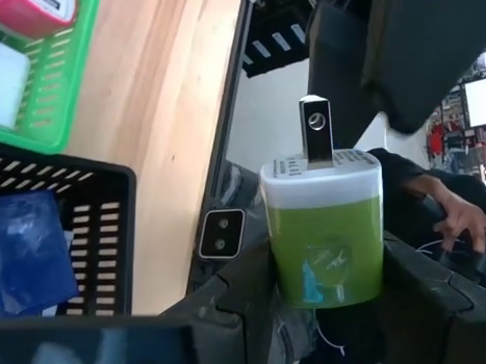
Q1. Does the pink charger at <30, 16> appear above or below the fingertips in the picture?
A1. The pink charger at <30, 16> appears above the fingertips in the picture.

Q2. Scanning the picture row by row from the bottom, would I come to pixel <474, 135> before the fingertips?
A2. No.

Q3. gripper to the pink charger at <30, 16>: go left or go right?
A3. Left, judging by the image.

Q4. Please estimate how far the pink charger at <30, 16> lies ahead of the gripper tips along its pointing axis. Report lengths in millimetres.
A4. 96 millimetres.

